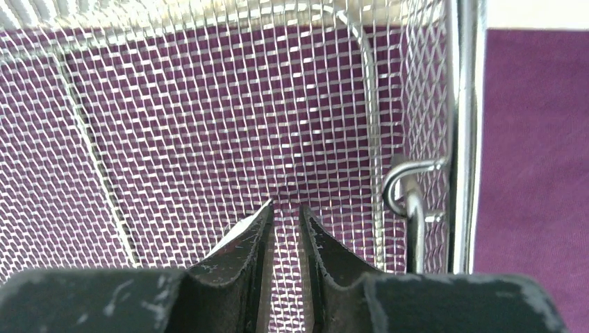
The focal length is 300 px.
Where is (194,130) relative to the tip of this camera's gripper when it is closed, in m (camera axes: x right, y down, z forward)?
(-0.046, -0.039, 0.002)

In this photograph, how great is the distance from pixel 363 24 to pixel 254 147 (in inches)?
2.86

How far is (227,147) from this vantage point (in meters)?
0.15

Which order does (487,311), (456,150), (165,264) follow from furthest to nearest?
(165,264), (456,150), (487,311)

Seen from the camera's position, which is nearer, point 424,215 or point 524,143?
point 424,215

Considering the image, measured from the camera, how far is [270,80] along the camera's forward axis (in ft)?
0.44

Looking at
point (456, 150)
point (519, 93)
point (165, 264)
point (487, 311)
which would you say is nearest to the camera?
point (487, 311)

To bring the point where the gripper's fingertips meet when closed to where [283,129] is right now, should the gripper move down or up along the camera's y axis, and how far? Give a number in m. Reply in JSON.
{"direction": "up", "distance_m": 0.039}

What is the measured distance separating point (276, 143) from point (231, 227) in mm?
57

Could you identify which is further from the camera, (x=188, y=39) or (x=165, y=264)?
(x=165, y=264)

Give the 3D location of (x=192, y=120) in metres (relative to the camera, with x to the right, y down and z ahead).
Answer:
(-0.051, -0.024, 0.149)

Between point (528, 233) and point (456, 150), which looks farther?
point (528, 233)

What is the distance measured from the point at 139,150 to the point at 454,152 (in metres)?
0.15

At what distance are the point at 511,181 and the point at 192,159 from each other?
15.3cm

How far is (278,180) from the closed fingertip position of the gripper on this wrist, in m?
0.01

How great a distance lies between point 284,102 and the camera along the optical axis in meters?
0.14

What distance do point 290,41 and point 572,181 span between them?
13.6cm

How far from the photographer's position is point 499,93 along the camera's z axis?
0.12 m

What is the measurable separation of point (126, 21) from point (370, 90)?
114mm

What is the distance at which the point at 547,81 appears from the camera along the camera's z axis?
0.12 m

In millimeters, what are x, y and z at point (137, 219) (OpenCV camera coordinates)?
(-95, 31, 180)

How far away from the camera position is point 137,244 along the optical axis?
7.29 inches

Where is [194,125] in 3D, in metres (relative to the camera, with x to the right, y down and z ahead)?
(-0.050, -0.022, 0.149)

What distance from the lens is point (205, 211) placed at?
0.17m

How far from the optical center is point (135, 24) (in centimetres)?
13.5

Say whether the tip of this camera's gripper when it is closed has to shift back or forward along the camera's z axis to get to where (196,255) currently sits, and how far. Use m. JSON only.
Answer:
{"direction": "forward", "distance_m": 0.031}

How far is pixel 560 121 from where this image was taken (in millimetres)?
121
